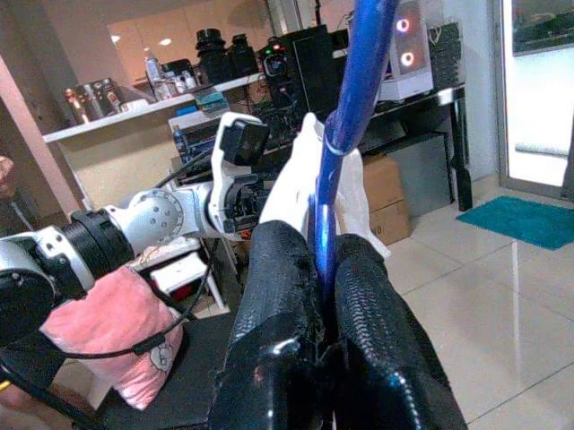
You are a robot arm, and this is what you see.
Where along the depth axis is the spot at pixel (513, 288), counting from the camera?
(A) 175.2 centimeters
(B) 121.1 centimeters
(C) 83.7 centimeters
(B)

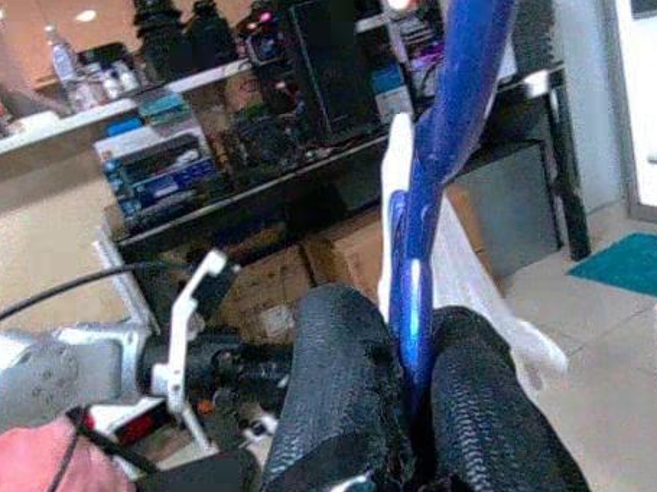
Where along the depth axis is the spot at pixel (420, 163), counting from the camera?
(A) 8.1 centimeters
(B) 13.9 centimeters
(A)

